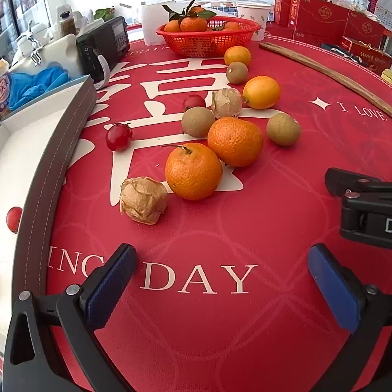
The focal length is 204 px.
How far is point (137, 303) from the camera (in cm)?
9.6
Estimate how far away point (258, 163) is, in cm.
15.0
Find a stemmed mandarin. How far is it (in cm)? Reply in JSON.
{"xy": [193, 171], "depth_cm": 11.1}
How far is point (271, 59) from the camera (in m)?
0.269
